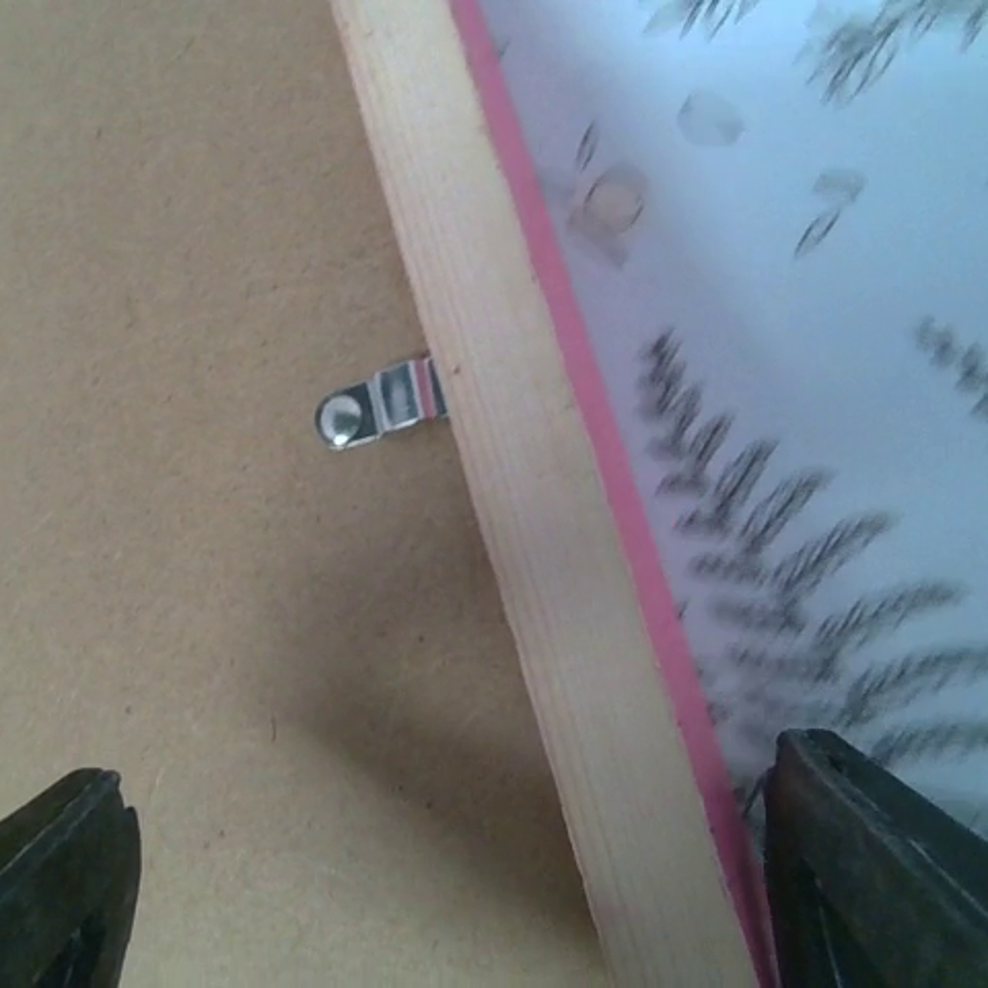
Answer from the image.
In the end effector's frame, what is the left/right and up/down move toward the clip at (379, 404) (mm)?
Left: 5mm, up: 32mm
